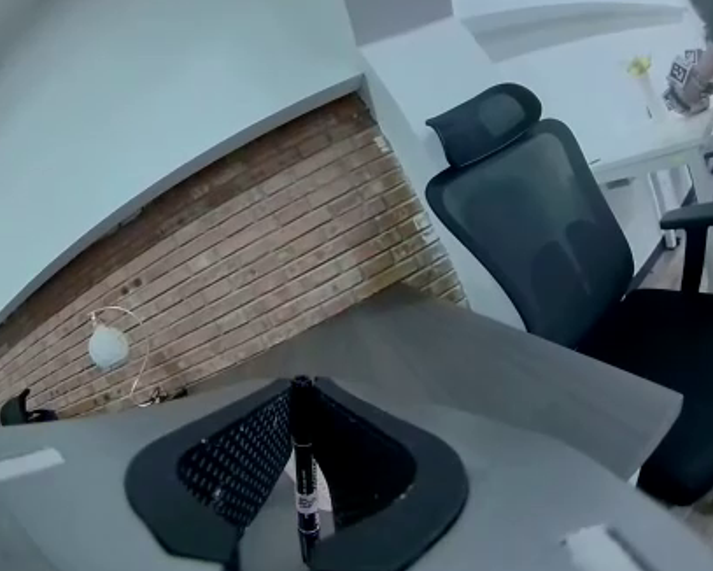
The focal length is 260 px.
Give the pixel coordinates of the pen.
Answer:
(303, 475)

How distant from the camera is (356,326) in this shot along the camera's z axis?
2.367 ft

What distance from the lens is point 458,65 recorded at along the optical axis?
649mm

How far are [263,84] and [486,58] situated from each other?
0.73 meters

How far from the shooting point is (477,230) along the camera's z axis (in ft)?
1.96

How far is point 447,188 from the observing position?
600 mm

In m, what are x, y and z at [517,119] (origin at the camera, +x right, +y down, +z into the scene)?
(0.443, -0.414, 0.580)

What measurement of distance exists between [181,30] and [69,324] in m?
1.29

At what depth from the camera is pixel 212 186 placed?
0.77 meters

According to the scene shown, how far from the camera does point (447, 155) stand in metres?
0.57

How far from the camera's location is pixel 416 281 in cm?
92.3

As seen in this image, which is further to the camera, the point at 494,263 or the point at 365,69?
the point at 365,69

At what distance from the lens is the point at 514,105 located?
57.0cm

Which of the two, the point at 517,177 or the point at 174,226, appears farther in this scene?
the point at 174,226

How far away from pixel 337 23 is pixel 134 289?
3.814 feet

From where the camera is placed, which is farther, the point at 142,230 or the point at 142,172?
the point at 142,230

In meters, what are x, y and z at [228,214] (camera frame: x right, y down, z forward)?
(-0.428, -0.236, 0.798)

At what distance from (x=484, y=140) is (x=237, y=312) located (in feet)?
2.96
